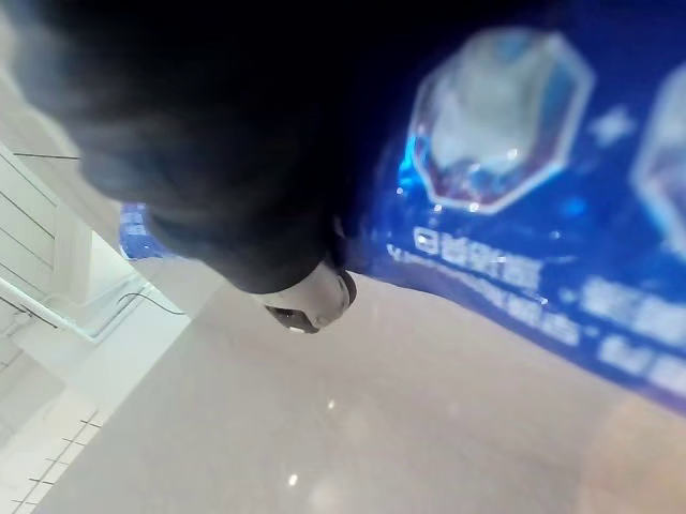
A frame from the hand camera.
Could you estimate how far the blue tube near x=536, y=213 is from the camera?
(A) 5 centimeters
(B) 11 centimeters
(C) 7 centimeters
(A) 5 centimeters
depth of the spot at x=622, y=323
(A) 2 centimeters
(B) 7 centimeters
(C) 4 centimeters
(C) 4 centimeters
Is the distance from the camera to the spot at x=489, y=129 greater than the distance to the spot at x=188, y=78?
(A) No
(B) Yes
(B) Yes
How far away from the viewer does the spot at x=254, y=178 sit?
(A) 6 centimeters
(B) 3 centimeters
(C) 2 centimeters
(D) 12 centimeters
(A) 6 centimeters
Estimate the distance that separates the spot at x=489, y=129 and the blue tube near x=536, y=213.
(A) 3 centimeters
(B) 5 centimeters
(B) 5 centimeters
What distance separates the spot at x=522, y=67 from the camera?
(A) 27 centimeters
(B) 15 centimeters
(C) 49 centimeters
(D) 8 centimeters
(D) 8 centimeters
Compute the depth of the spot at x=144, y=199 in camera coordinates.
(A) 7 centimeters
(B) 23 centimeters
(C) 13 centimeters
(D) 42 centimeters
(A) 7 centimeters
